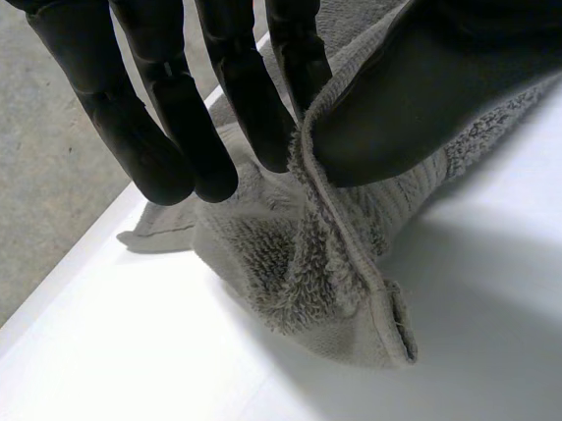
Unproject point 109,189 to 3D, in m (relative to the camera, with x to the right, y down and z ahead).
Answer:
(-0.277, -0.033, 0.616)

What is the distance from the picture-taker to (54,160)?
0.571m

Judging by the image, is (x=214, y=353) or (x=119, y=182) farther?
(x=119, y=182)

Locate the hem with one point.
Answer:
(350, 236)

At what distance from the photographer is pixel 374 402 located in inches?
6.19

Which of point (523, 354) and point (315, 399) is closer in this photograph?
point (523, 354)

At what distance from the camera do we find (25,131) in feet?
1.793

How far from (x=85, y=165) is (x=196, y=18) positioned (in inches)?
12.04

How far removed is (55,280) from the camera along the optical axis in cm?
52.3

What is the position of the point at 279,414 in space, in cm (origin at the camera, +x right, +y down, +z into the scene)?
(-0.1, 9.2, 17.4)

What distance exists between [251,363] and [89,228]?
492 millimetres

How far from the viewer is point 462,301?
0.543ft

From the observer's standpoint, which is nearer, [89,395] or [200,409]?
[200,409]

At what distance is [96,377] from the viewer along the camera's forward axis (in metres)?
0.265

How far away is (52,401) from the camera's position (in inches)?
11.16

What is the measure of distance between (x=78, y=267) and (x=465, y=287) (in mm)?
461

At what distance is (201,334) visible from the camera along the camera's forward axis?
0.233 meters

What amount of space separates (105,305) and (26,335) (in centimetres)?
18.8
